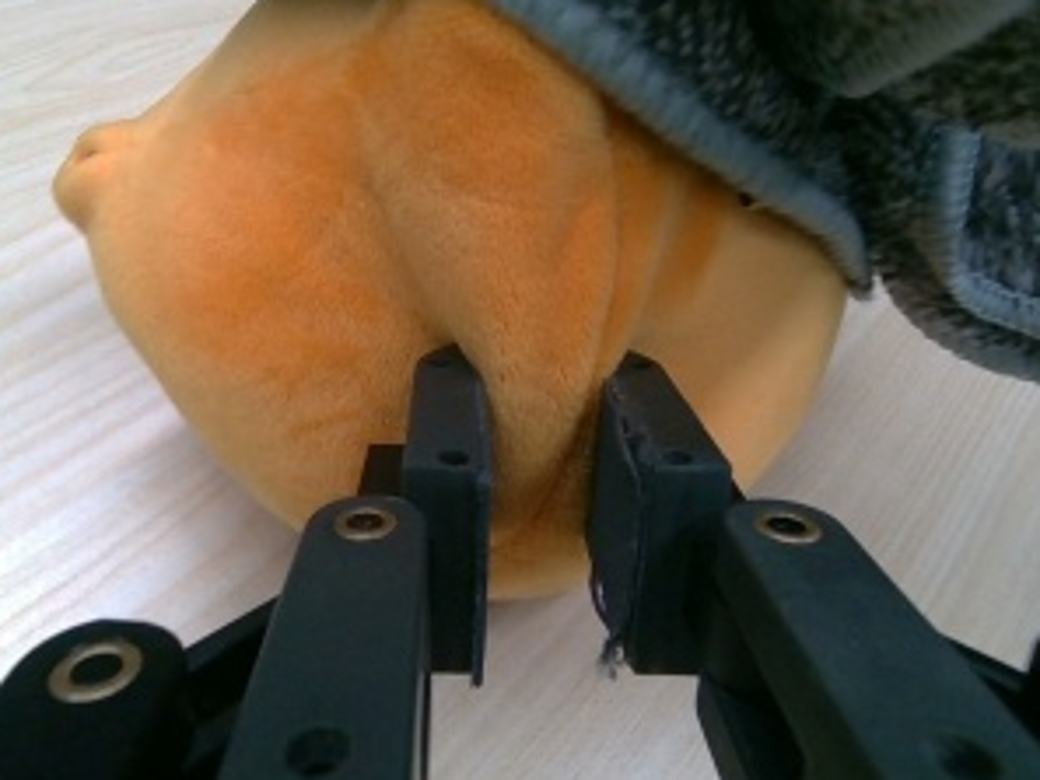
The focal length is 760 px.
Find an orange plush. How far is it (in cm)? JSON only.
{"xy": [383, 194], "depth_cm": 9.5}
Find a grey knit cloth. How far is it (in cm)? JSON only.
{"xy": [796, 68], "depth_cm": 10.5}
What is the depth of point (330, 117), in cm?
11.6
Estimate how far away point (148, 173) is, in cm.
12.0
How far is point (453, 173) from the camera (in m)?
0.105
